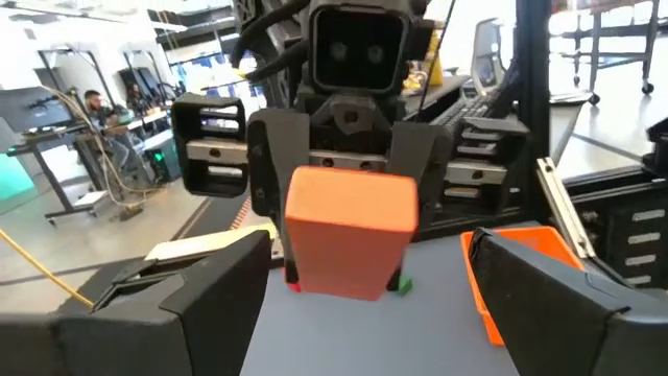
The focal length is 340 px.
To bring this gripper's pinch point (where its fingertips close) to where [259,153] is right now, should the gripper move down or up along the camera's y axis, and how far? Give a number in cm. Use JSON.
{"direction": "up", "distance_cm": 3.7}

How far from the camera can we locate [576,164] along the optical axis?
8.161 feet

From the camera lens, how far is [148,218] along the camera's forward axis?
342.1 cm

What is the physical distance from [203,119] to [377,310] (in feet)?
1.170

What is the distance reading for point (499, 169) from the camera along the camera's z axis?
7.02 inches

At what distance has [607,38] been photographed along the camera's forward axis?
360.9 cm

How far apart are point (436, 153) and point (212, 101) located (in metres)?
0.112

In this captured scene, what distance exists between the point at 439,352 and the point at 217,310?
1.170 ft

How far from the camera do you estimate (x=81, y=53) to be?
4314 millimetres

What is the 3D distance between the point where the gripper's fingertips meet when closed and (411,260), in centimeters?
44.0

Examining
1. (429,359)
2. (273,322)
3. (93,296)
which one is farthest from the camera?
(93,296)

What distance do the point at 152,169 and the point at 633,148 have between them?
203.56 inches

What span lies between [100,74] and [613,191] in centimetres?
551.1

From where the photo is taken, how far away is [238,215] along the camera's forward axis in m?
2.963

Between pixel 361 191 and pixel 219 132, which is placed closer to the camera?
pixel 361 191

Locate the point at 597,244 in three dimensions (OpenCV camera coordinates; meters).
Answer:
(0.451, 0.093, 0.578)

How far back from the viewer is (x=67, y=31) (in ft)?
14.278

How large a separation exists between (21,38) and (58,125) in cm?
127.9

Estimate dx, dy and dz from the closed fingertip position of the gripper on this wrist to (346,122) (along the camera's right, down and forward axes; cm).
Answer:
(-0.5, -5.4, 6.4)

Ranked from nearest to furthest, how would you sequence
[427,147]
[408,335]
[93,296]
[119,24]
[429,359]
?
[427,147] → [429,359] → [408,335] → [93,296] → [119,24]

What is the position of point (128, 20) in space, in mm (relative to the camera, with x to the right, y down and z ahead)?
(-2921, -2395, 4695)

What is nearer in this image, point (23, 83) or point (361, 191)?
point (361, 191)

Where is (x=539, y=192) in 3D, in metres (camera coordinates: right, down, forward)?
(0.323, 0.003, 0.535)

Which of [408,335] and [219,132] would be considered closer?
[219,132]

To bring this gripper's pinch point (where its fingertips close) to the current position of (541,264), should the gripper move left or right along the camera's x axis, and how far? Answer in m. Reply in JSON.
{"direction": "right", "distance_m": 0.037}

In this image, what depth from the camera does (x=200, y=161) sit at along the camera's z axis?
0.180 metres

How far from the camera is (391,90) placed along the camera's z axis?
0.582 feet
